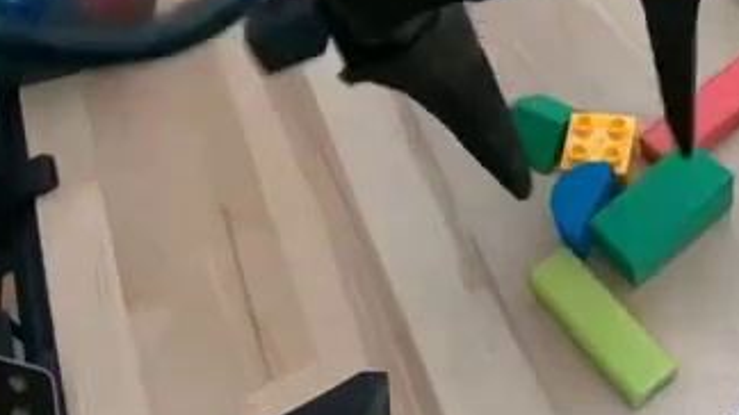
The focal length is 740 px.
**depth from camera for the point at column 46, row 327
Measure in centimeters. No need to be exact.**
Roughly 45 cm from the viewpoint.

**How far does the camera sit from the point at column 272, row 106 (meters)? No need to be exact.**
Around 0.46 m.

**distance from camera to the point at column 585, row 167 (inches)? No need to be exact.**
Estimated at 13 in.

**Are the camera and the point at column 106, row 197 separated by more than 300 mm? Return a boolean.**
true

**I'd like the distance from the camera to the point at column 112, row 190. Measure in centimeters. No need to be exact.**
About 48 cm.

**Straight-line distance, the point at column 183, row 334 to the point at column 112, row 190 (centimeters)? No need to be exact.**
It's about 12 cm.

